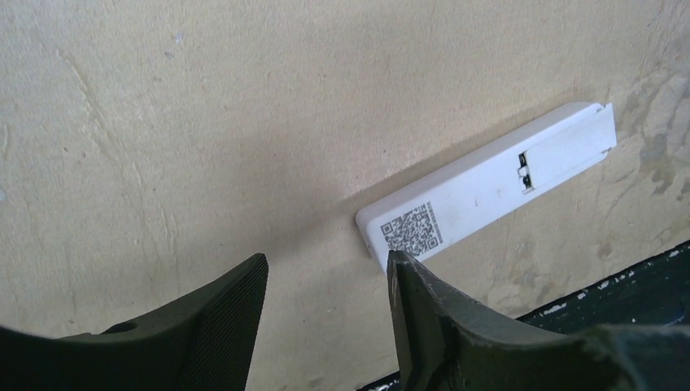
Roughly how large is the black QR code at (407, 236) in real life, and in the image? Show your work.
Physical size ~ 2.8 cm
Endpoints: (388, 246), (436, 222)
Apparent size = sqrt((436 - 388)**2 + (246 - 222)**2) = 54 px
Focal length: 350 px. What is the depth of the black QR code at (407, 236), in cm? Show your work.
Depth = focal length * physical size / apparent size = 350 * 2.8 / 54 = 18.1 cm
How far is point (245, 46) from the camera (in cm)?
15.2
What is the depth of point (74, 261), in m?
0.155
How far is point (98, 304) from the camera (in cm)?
16.2
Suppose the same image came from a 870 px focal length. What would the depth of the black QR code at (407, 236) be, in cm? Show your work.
Depth = focal length * physical size / apparent size = 870 * 2.8 / 54 = 45.1 cm
